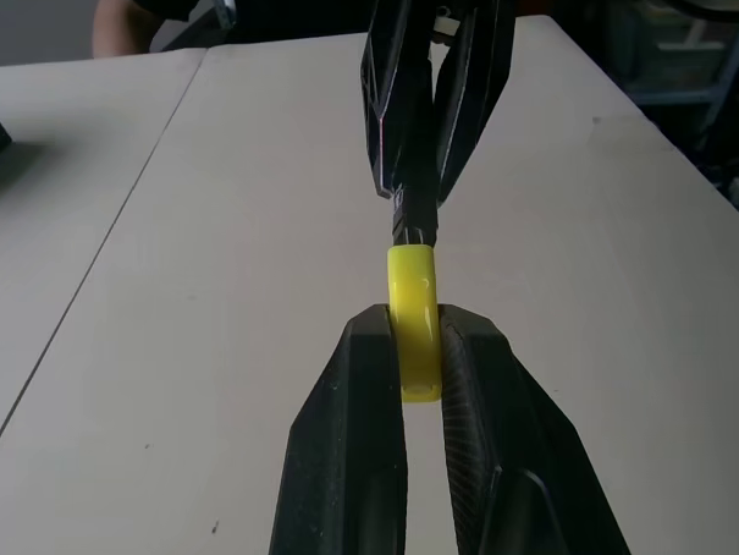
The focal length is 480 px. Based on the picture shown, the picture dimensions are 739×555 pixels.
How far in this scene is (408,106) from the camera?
0.383ft

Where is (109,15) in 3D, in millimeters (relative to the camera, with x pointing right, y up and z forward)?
(-387, 391, 711)

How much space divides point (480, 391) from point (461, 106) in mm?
77

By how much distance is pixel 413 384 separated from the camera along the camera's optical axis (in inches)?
3.53

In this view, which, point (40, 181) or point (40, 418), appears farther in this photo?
point (40, 181)

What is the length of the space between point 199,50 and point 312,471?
2.006 ft

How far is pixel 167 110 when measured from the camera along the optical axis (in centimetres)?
42.6

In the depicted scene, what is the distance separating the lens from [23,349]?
23.3 centimetres

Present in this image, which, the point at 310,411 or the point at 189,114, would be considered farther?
the point at 189,114

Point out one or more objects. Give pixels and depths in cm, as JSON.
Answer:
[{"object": "cap", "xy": [415, 320], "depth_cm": 9.3}, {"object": "marker", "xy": [415, 203], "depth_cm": 11.1}]

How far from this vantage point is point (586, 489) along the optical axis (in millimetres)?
59

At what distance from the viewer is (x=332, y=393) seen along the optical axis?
7.1 centimetres

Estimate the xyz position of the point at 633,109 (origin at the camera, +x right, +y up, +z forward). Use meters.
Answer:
(0.199, 0.127, 0.362)

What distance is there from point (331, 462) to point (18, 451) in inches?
7.82

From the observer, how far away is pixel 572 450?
0.063 metres

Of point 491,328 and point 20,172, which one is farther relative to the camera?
point 20,172

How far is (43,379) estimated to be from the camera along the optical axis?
21.9cm
